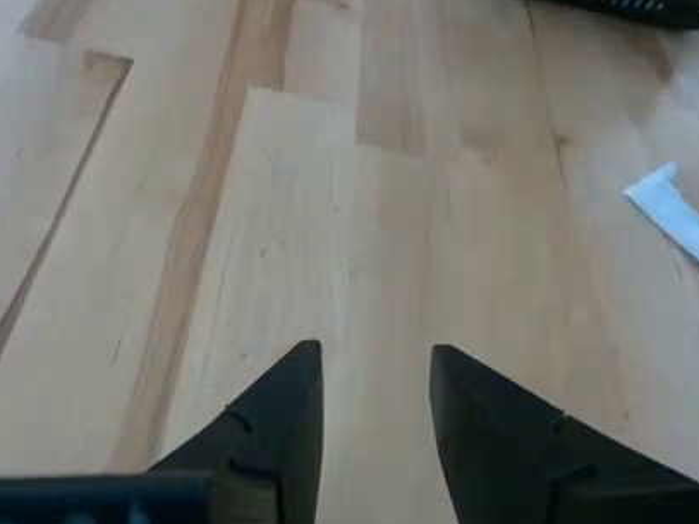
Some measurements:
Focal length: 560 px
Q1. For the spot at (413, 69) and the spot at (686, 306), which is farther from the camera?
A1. the spot at (413, 69)

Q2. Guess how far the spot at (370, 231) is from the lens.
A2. about 187 mm

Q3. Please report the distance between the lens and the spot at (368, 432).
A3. about 146 mm

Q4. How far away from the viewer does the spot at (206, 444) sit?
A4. about 65 mm

